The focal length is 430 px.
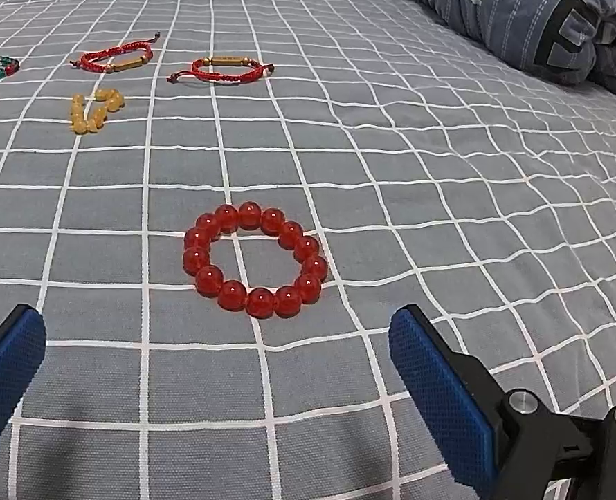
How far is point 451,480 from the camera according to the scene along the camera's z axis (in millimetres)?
151

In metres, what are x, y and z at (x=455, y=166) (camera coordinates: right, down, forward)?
(0.118, -0.062, 0.319)

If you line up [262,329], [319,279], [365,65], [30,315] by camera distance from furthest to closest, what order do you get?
1. [365,65]
2. [319,279]
3. [262,329]
4. [30,315]

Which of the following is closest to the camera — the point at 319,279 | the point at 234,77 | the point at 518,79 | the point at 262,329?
the point at 262,329

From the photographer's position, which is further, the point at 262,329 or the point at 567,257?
the point at 567,257

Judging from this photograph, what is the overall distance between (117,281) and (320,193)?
134mm

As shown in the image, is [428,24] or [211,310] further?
[428,24]

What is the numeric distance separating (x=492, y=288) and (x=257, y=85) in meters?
0.250

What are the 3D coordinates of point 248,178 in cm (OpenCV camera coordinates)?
(-3.6, -4.5, 26.0)

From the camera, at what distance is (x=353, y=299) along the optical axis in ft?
0.703

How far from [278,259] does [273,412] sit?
0.286ft

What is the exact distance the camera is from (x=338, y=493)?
0.471 feet

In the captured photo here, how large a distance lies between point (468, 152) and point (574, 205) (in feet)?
0.350

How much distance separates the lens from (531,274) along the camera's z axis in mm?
251

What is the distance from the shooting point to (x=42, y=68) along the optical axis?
31.3cm

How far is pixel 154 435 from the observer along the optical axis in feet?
0.466

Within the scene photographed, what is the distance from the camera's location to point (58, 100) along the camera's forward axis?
27.6 centimetres

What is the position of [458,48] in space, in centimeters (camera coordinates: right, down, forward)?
(24.6, -29.6, 57.8)

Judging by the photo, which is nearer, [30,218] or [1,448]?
[1,448]

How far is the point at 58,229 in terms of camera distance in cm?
19.8

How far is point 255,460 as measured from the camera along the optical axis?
146mm

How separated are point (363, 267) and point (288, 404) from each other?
0.307 ft

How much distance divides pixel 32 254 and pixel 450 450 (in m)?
0.201
